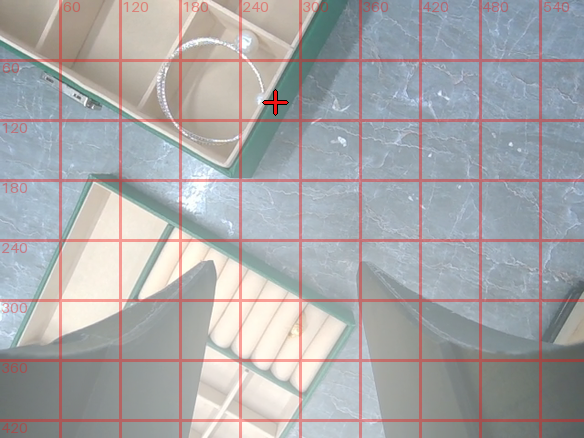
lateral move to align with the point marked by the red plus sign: Left 0.6 centimeters.
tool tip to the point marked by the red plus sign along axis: 10.5 centimeters.
